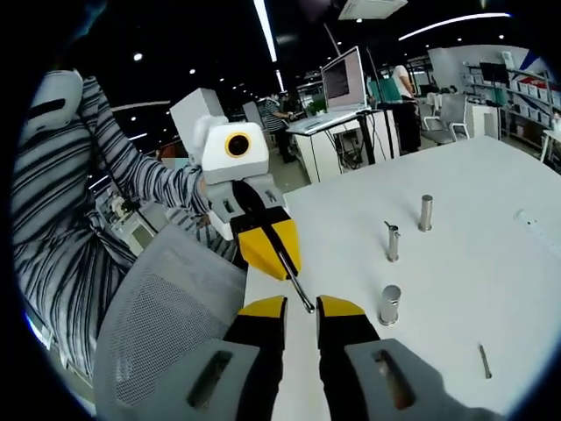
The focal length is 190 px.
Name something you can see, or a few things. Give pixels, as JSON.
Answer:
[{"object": "spare cotter pin", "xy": [483, 361]}]

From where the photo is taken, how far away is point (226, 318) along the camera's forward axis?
281mm

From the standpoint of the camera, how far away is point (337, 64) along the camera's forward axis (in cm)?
55.8

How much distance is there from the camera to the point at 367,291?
22.6 cm

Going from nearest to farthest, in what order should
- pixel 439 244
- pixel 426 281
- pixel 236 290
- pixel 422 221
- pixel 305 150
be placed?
pixel 426 281
pixel 439 244
pixel 422 221
pixel 236 290
pixel 305 150

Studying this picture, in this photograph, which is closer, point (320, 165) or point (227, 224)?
point (227, 224)

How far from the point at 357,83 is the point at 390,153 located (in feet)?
5.044

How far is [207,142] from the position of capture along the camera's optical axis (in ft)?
0.536

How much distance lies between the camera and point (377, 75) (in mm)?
1207

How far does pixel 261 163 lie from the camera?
20.1 cm

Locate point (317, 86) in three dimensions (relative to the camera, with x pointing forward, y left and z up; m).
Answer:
(4.266, -0.720, 3.593)

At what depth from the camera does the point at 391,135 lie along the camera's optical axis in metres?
1.715

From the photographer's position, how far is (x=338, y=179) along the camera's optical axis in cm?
54.7

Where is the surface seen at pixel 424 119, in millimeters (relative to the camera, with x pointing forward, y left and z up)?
(1708, -1717, 1230)

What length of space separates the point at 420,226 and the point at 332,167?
1.843 metres

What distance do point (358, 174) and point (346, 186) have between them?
0.260 feet

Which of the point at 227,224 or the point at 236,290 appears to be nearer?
the point at 227,224

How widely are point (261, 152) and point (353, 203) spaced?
28.6 centimetres
